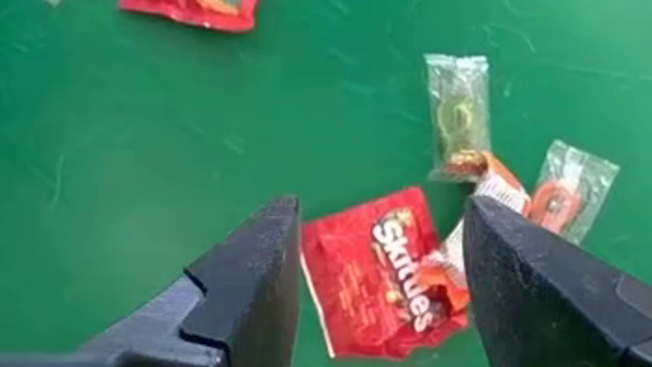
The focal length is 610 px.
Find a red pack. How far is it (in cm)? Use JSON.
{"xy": [386, 315], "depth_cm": 30.8}
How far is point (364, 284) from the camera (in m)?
0.311
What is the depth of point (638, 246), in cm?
33.6
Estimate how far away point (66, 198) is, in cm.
31.5
